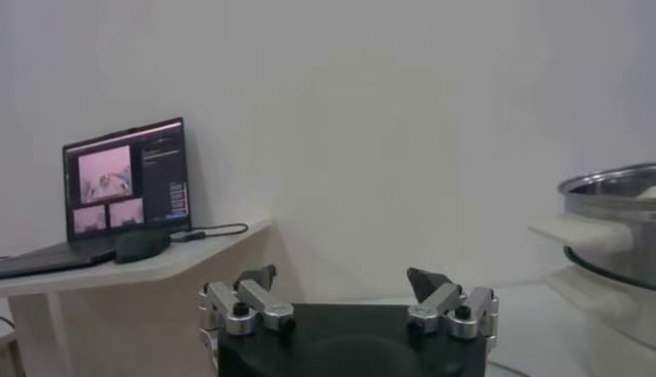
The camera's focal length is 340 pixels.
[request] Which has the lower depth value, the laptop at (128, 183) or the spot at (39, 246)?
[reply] The laptop at (128, 183)
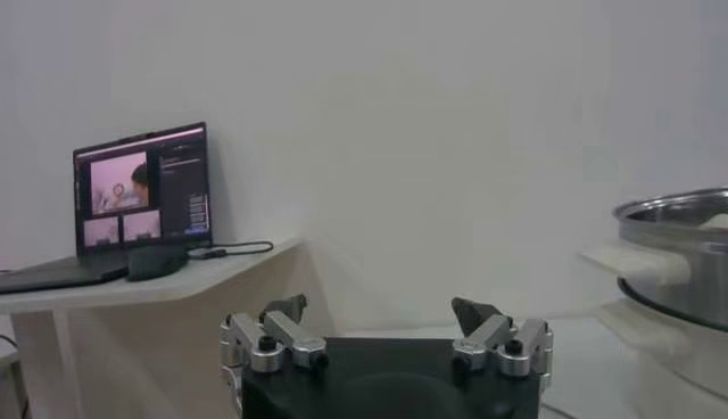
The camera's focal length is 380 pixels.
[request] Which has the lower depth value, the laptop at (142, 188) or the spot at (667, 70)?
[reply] The spot at (667, 70)
